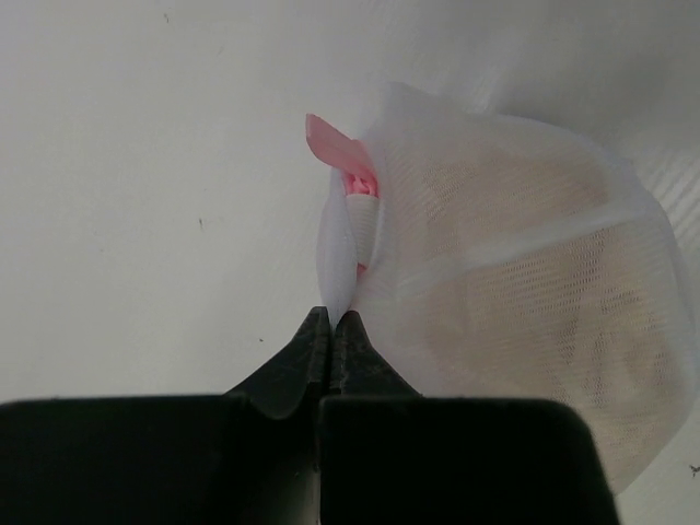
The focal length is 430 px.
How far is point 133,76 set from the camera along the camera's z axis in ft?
1.01

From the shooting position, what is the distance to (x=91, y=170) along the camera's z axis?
333 millimetres

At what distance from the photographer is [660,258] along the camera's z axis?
0.22 m

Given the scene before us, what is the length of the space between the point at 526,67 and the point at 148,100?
0.26m

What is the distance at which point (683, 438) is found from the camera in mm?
232

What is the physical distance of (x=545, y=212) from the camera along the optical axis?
0.22m

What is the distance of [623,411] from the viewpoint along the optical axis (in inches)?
8.75

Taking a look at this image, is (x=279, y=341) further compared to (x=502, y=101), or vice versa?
(x=279, y=341)

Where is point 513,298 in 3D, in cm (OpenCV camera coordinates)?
(8.1, 1.5, 21.5)

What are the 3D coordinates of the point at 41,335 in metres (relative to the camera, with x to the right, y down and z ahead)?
(-0.278, 0.059, 0.377)

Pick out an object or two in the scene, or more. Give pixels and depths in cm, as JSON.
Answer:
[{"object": "beige bra", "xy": [547, 327], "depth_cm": 21.6}]

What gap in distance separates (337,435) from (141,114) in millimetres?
341

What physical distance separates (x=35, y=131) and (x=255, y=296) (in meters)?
0.23

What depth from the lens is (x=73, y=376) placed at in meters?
0.37

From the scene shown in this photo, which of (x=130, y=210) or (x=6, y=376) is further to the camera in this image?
(x=6, y=376)

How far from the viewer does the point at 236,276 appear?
30.5 cm

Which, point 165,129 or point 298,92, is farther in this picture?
point 165,129

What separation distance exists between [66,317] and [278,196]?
0.23m
